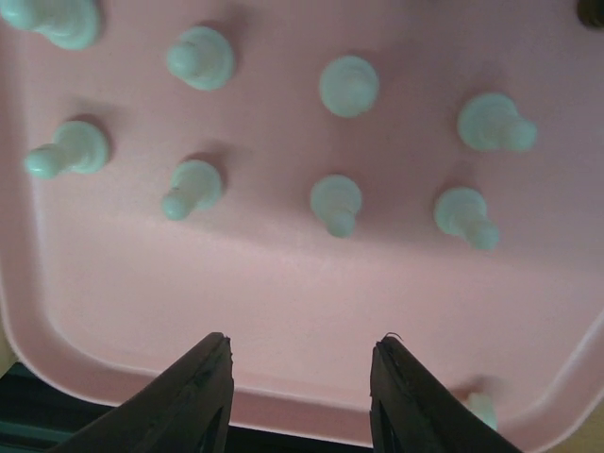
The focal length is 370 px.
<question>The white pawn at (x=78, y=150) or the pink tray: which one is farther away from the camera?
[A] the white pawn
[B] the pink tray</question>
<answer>[B] the pink tray</answer>
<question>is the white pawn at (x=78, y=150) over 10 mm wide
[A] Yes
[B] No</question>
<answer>[A] Yes</answer>
